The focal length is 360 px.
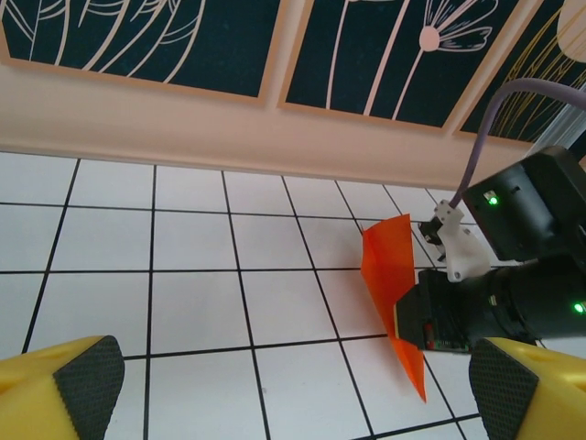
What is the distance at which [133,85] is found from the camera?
484 millimetres

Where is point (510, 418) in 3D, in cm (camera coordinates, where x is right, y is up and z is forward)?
(4.8, -4.3, 7.8)

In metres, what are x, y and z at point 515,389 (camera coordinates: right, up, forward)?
(0.048, -0.036, 0.077)

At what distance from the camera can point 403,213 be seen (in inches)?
24.68

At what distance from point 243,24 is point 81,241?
333 mm

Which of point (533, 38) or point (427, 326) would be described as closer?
point (427, 326)

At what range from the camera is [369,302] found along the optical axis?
1.498 ft

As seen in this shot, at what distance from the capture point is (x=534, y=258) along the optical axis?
239mm

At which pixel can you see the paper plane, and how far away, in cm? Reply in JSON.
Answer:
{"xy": [389, 285], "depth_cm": 41.6}

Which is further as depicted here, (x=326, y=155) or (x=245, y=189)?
(x=326, y=155)

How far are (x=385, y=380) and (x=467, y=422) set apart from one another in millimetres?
93

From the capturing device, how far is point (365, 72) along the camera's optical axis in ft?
1.81

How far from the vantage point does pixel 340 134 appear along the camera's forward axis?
0.62m

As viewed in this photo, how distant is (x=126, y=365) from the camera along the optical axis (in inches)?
12.68

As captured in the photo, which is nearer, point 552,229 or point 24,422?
point 24,422

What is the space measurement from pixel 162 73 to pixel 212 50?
2.93 inches

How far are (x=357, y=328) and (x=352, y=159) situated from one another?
0.34 metres

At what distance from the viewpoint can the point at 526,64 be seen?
614 mm
